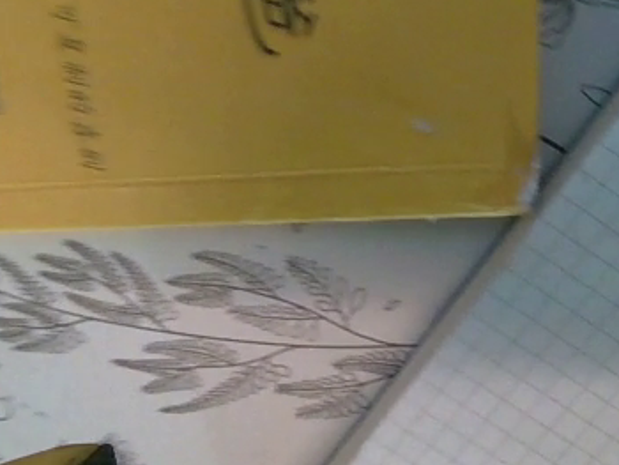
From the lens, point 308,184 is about 4.4 inches away.
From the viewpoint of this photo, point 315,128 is 4.3 inches away.
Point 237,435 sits 5.7 inches from the camera.
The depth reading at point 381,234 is 5.0 inches.
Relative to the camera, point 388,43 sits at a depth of 4.1 inches.
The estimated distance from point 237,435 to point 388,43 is 3.4 inches.
